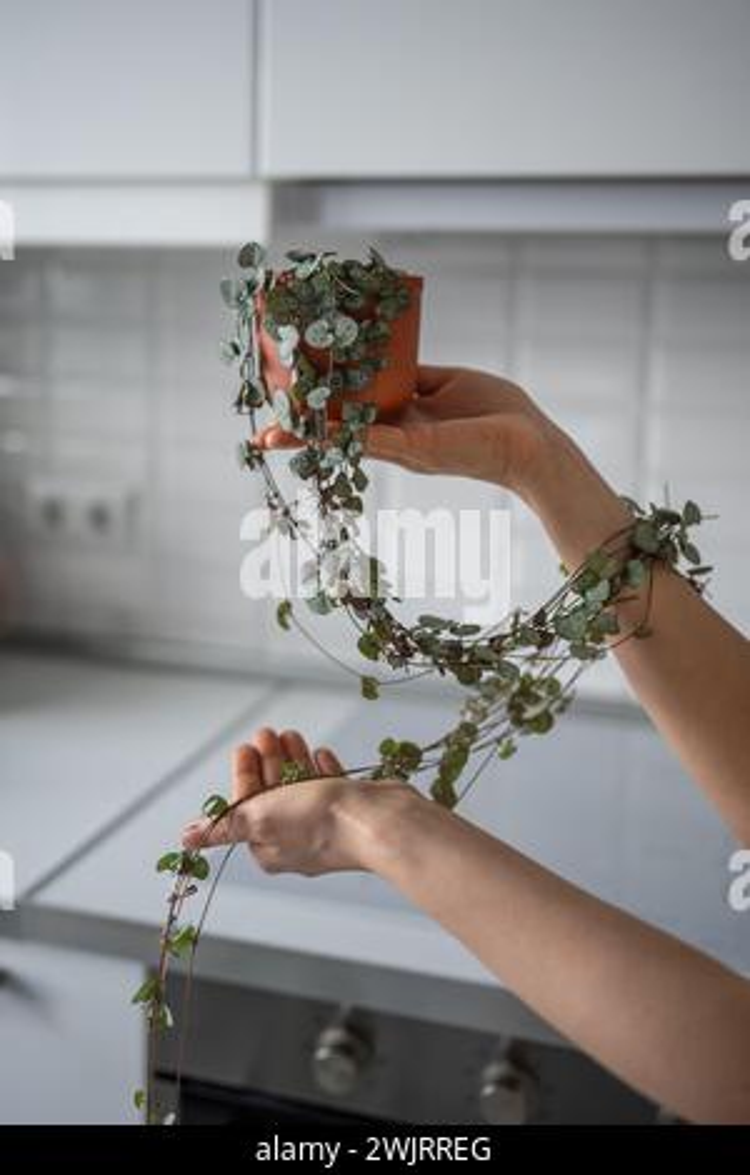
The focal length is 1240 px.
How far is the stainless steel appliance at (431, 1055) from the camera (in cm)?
98.4
